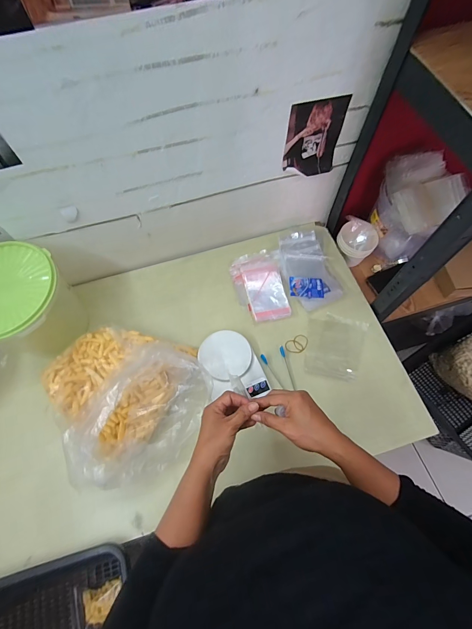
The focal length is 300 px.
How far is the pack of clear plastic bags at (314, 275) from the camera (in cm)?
77.6
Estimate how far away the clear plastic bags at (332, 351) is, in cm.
70.8
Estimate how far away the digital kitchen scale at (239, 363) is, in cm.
67.9
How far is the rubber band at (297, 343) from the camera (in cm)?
71.4
